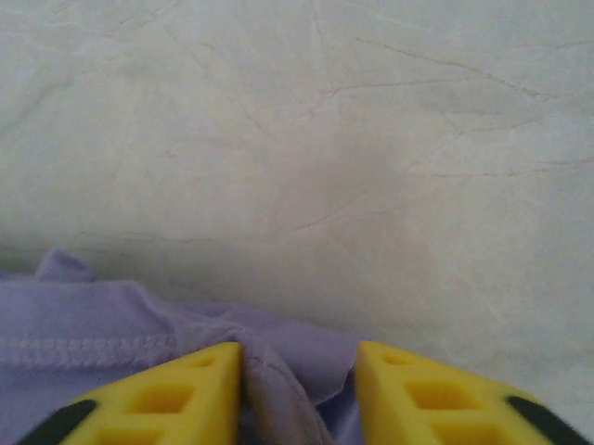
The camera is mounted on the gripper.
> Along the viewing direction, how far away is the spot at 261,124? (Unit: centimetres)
I'd say 12.0 cm.
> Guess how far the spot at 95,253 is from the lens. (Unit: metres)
Its depth is about 0.137 m.
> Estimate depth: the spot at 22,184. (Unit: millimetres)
Somewhere near 139 mm.
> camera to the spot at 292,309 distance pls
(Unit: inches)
I'd estimate 5.0 in.
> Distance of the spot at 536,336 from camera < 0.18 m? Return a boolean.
True
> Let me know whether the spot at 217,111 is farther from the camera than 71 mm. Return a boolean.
True
